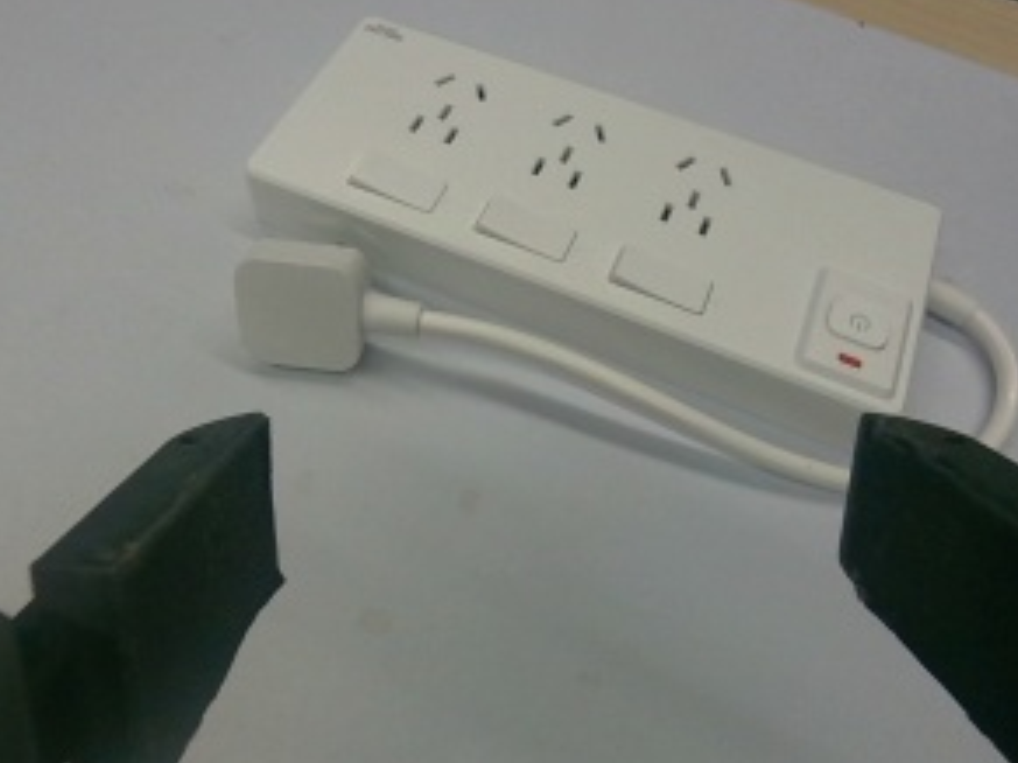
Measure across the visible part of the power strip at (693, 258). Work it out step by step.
Actual size ≈ 21.0 cm
Edge pixels: (284, 116), (915, 336)
Size in pixels = √((915 - 284)² + (336 - 116)²) = 668 px
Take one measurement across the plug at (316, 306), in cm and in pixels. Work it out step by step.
Actual size ≈ 5.2 cm
Edge pixels: (237, 299), (418, 315)
Size in pixels = √((418 - 237)² + (315 - 299)²) = 182 px
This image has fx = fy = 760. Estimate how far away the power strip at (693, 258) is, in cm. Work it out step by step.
Distance from the camera = focal length × actual size / size in pixels = 760 × 21.0 / 668 = 23.9 cm
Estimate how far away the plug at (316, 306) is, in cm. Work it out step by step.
Distance from the camera = focal length × actual size / size in pixels = 760 × 5.2 / 182 = 21.7 cm
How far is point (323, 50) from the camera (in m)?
0.305
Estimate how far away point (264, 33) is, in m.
0.309
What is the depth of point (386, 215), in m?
0.235
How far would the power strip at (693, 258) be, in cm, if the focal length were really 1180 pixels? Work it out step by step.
Distance from the camera = focal length × actual size / size in pixels = 1180 × 21.0 / 668 = 37.1 cm
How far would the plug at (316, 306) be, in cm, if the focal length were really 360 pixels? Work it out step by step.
Distance from the camera = focal length × actual size / size in pixels = 360 × 5.2 / 182 = 10.3 cm
